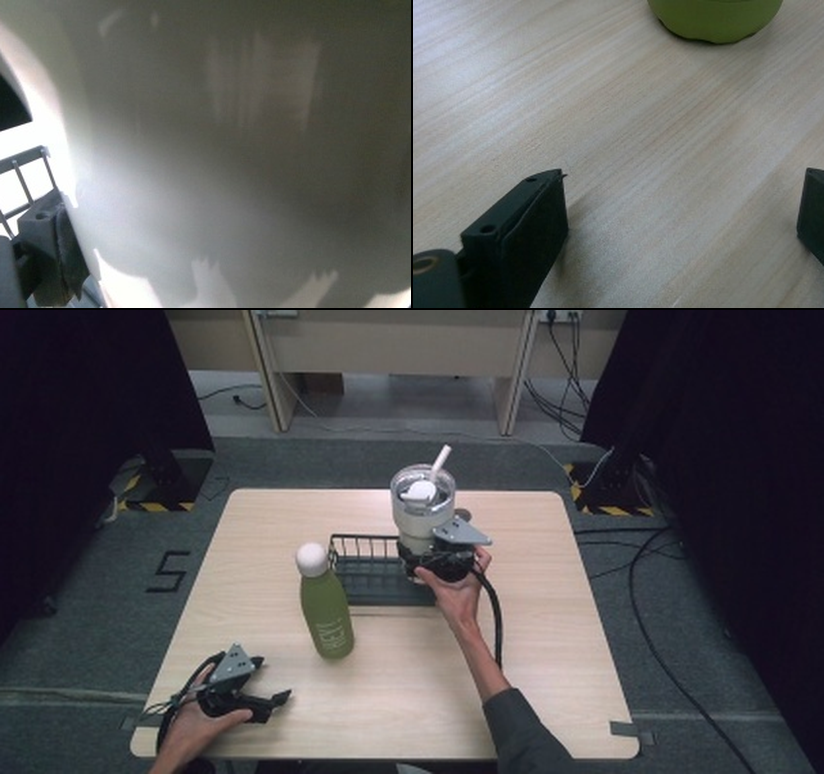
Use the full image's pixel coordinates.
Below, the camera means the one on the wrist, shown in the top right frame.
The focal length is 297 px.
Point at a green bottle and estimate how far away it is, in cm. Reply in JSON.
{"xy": [714, 15], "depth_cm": 13.0}
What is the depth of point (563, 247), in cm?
10.1
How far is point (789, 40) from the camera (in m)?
0.152
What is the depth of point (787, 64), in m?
0.143
